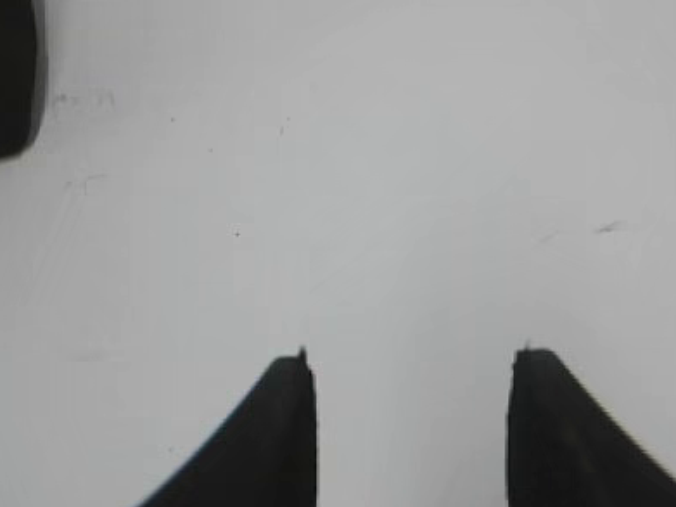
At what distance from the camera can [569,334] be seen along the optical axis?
1.163 ft

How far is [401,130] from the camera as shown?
0.421m

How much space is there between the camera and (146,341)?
37.5 cm

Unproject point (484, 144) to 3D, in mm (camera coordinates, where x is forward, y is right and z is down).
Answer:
(412, 72, -54)

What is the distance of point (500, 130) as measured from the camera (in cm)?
41.5

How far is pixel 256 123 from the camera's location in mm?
432

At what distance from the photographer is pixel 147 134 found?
43.5cm

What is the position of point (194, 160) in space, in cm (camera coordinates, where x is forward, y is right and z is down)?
(42.4, -7.0, -4.6)

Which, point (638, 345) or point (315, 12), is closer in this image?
point (638, 345)

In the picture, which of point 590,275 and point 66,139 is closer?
point 590,275

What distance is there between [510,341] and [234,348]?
118 mm

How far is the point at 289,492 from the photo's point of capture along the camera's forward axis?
0.317 ft

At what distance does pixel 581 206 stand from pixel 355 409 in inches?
5.58

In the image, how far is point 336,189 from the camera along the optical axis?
406 mm

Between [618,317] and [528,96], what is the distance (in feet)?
0.426

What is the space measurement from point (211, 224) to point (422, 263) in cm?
10.1

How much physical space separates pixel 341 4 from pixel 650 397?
0.880 feet

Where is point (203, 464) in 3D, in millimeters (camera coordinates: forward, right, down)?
(90, -14, 22)

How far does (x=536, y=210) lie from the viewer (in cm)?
38.8

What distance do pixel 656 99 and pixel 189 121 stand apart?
236mm

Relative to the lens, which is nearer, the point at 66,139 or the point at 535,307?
the point at 535,307
